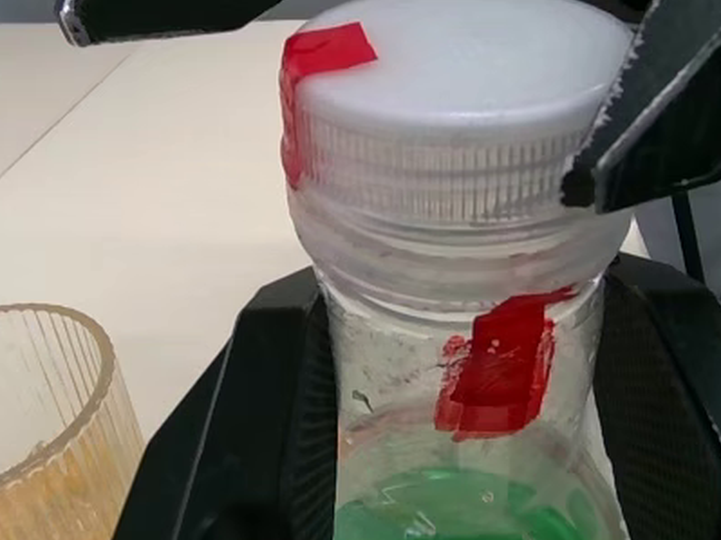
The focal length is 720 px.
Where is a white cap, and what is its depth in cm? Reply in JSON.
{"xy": [461, 127], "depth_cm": 6.0}
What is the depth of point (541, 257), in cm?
6.7
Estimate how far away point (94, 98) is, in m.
0.565
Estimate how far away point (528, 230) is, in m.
0.065
